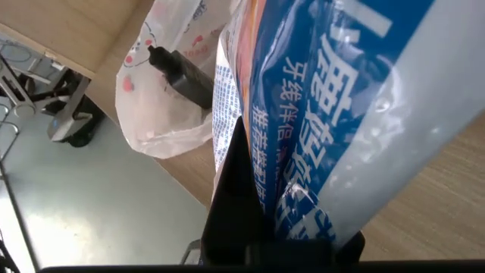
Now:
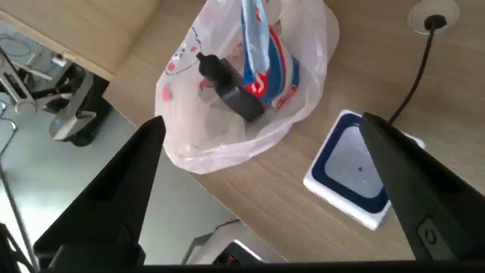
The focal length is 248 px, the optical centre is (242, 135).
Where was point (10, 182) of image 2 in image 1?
[11, 183]
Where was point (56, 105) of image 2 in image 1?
[54, 108]
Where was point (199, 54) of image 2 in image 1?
[150, 47]
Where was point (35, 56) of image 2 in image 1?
[37, 61]
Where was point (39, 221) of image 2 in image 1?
[39, 220]
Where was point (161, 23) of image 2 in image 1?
[138, 24]
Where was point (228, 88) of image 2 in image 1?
[177, 76]
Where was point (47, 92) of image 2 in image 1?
[45, 95]
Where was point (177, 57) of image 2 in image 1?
[134, 50]
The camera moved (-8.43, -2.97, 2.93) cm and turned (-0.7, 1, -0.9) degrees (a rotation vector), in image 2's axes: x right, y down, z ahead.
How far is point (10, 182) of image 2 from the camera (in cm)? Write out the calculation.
Match in image 1: (11, 183)
Lens distortion: too large to triangulate
Estimated depth ≈ 199.8 cm
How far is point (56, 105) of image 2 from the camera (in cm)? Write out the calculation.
Match in image 1: (54, 108)
Lens distortion: small
Corrected for the turn = (54, 108) rotated by (0.7, -1, 0.9) degrees = (47, 102)
Shift in x = 47 - 56 = -9 px, too small to triangulate
Estimated depth ≈ 160.9 cm
